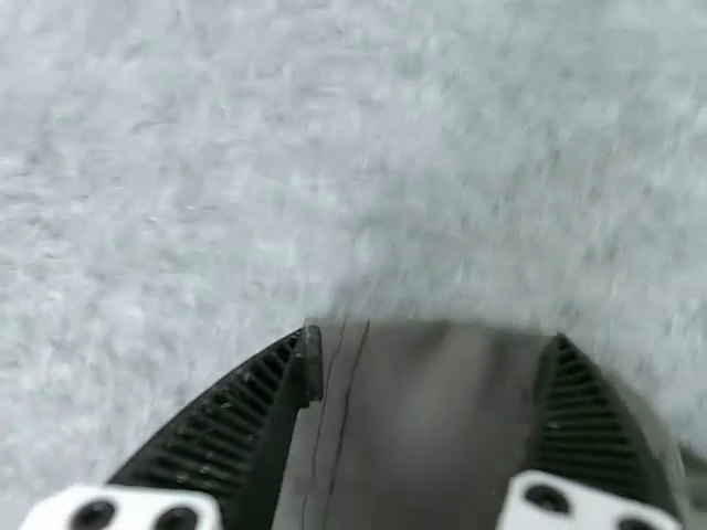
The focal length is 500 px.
<question>For this image, is the point at [219, 83] less than 230 millimeters away from the camera?</question>
<answer>yep</answer>
<question>Tell me how far into the scene the point at [56, 171] sits, measured from the camera. Give it in mm. A rough figure will do. Number only.</question>
<answer>159</answer>
<question>How far are the point at [640, 209] and the point at [672, 110] from each other? Give it in mm. A rough figure will do. Number only.</question>
<answer>33</answer>
<question>What depth does the camera see the point at [672, 110] at? Give it in mm. A rough figure will do. Number only.</question>
<answer>166</answer>
<question>What's the distance to the point at [653, 384] from the camera position? Give it in mm. A rough figure will do. Number only.</question>
<answer>177</answer>
<question>does the point at [460, 170] sit further than 310 millimeters away from the lens</question>
<answer>nope</answer>
<question>Report the depth value at the point at [428, 76]. Give it in mm. A rough figure will do. Number only.</question>
<answer>160</answer>
